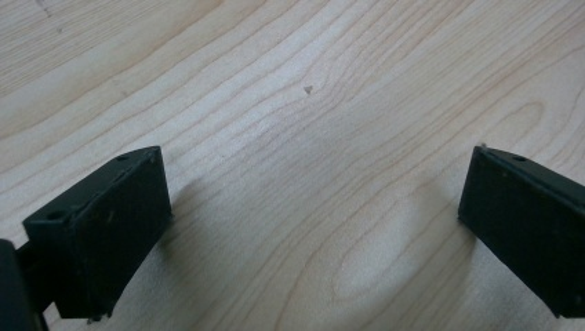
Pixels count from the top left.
Between the spot at pixel (547, 21) and the spot at pixel (37, 113), the nearer to the camera turns out to be the spot at pixel (37, 113).
The distance between the lens and the spot at pixel (564, 181) is 64 mm.
The camera depth at the spot at pixel (177, 19) is 128 mm.
The spot at pixel (157, 43) and the spot at pixel (54, 104) sit about 45 mm from each other.
Along the camera's viewing axis, the spot at pixel (157, 43) is 123 mm out.
